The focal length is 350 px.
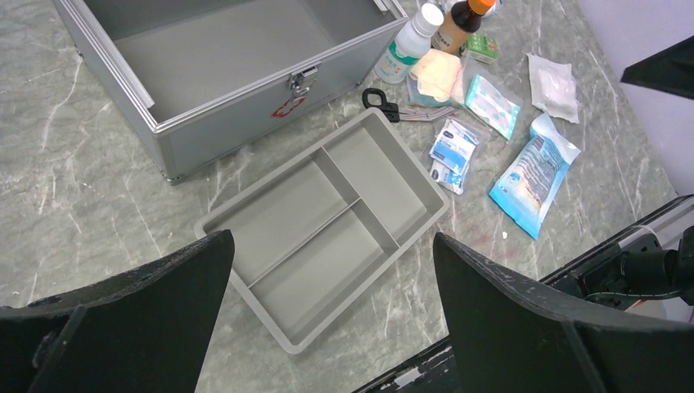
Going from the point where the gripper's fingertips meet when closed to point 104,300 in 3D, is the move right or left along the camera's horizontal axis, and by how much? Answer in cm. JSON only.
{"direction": "left", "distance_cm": 4.6}

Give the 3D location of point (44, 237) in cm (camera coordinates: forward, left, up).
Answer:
(28.7, 24.8, -3.2)

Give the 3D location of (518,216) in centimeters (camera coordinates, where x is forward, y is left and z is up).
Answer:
(47.2, -23.2, -2.4)

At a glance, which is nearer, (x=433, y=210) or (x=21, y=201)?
(x=21, y=201)

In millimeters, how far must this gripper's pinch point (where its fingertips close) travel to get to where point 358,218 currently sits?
244

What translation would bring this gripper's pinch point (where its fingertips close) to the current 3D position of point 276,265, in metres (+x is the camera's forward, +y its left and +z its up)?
(0.171, 0.057, -0.043)

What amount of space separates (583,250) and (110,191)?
595 millimetres

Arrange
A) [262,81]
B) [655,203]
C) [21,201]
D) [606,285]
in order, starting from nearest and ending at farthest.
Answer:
[262,81], [21,201], [606,285], [655,203]

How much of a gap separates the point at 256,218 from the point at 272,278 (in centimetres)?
6.2

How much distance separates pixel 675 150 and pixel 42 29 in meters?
0.96

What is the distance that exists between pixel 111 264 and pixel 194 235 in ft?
0.23

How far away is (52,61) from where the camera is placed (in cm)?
32.4

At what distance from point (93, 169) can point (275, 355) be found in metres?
0.23

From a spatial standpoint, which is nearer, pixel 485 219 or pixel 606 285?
pixel 485 219

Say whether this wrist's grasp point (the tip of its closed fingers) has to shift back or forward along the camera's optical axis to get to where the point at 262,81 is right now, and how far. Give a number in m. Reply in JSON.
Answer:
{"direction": "forward", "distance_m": 0.110}

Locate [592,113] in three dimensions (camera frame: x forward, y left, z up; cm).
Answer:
(60.6, -42.6, 14.8)

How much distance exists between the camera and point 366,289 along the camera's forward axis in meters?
0.38

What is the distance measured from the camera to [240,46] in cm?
39.4

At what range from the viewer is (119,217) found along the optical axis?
1.018 feet

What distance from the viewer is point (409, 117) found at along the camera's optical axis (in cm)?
45.1

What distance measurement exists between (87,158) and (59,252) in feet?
0.28

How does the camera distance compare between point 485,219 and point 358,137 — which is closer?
point 358,137

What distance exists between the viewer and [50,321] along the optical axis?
0.06 m

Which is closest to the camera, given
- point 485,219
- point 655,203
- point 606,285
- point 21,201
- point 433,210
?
point 21,201

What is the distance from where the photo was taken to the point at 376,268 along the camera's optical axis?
0.36 m

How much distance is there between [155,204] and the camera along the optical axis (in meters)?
0.32

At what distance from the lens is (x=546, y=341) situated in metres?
0.07
